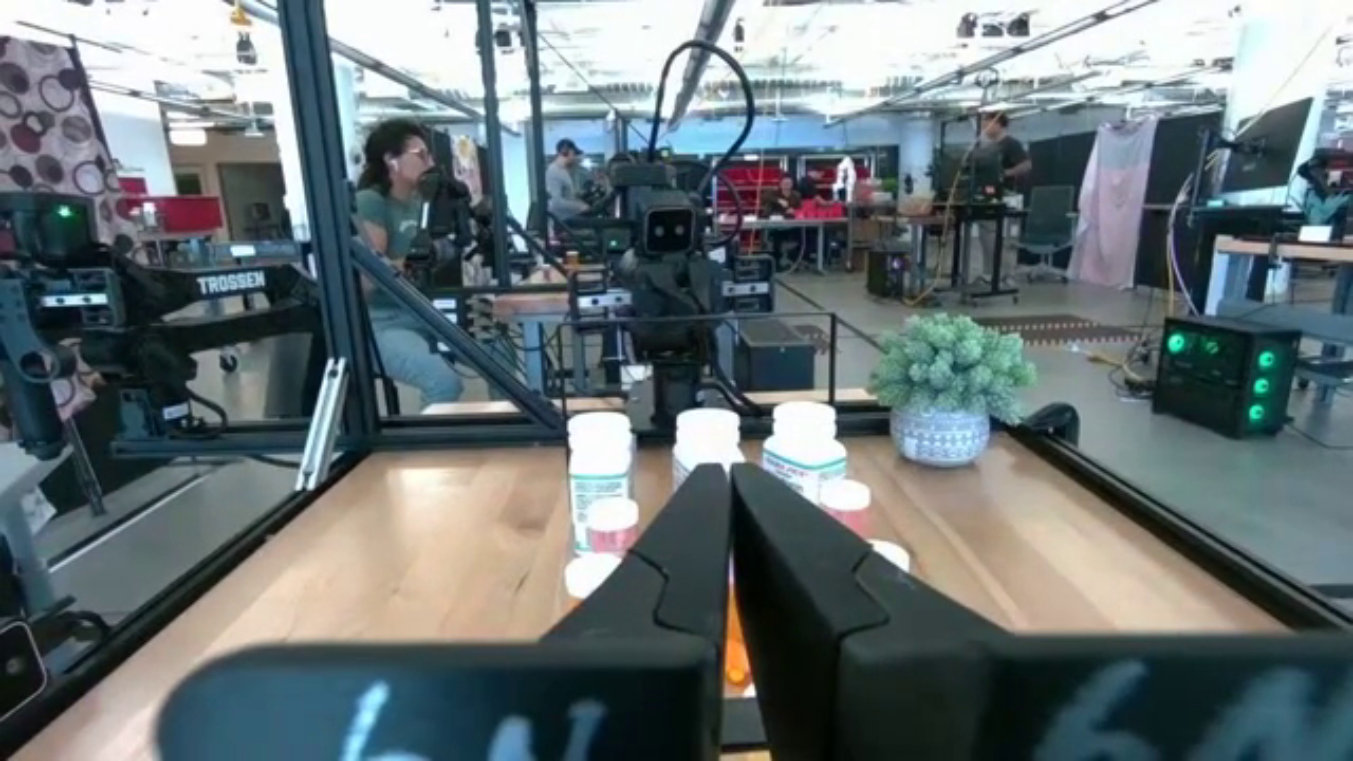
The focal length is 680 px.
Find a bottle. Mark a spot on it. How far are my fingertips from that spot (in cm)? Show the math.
Where the fingertips would meet: at (742, 492), depth ≈ 10.9 cm
Bottle: at (800, 453), depth ≈ 42.6 cm
Ahead = object depth − fingertip depth = 42.6 − 10.9 = 31.7 cm
Right of the fingertips ≈ 6.7 cm
Down from the fingertips ≈ 3.0 cm
Total distance = √(ahead² + right² + down²) = √(31.7² + 6.7² + 3.0²) = 32.5 cm
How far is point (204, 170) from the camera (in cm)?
399.9
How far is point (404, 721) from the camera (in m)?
0.034
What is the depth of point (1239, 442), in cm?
302.5
